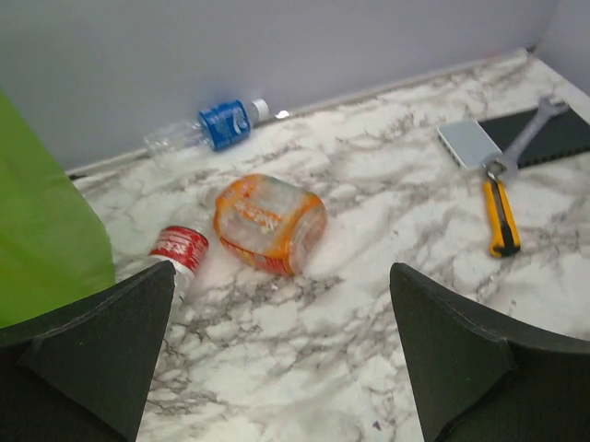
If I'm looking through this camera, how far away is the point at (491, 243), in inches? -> 19.1
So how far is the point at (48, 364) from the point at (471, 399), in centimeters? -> 9.2
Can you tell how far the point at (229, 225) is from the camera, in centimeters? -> 47.5
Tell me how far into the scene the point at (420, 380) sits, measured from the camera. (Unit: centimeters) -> 11.4
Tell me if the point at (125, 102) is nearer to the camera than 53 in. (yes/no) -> yes
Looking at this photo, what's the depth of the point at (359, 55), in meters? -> 0.631
